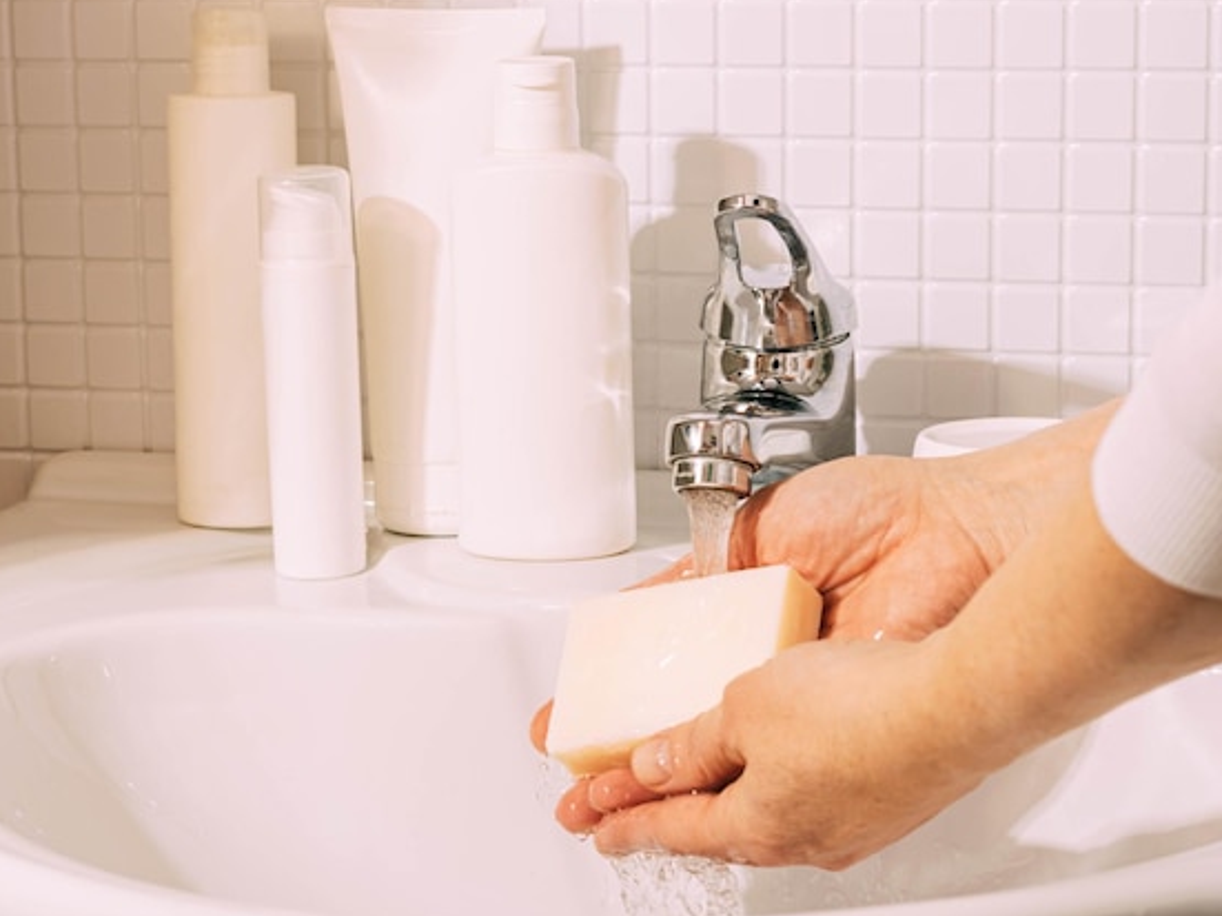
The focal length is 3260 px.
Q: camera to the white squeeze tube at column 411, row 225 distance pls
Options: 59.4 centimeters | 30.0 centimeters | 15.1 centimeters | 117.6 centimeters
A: 117.6 centimeters
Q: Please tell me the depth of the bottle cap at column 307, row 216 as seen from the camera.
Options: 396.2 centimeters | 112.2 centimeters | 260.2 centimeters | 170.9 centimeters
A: 112.2 centimeters
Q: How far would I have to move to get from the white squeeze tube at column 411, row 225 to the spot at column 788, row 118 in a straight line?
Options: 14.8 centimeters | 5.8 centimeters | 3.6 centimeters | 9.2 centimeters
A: 14.8 centimeters
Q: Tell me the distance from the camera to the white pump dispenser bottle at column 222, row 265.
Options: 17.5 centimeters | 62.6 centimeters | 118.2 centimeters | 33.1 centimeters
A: 118.2 centimeters
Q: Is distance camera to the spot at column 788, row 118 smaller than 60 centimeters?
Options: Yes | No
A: No
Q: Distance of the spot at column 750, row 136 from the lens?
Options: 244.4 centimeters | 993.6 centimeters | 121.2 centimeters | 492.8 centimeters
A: 121.2 centimeters
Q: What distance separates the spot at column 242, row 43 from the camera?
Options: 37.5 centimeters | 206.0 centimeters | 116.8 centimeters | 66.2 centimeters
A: 116.8 centimeters
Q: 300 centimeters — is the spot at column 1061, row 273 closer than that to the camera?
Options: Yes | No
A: Yes
